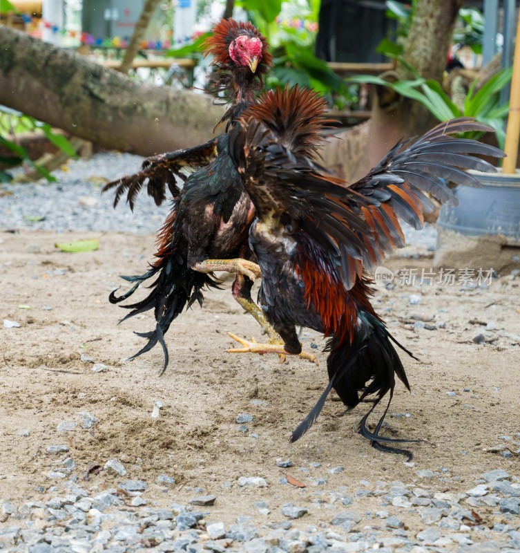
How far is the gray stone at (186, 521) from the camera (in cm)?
188.8
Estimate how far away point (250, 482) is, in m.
2.189
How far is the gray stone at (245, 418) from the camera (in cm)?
268.9
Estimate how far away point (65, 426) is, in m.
2.426
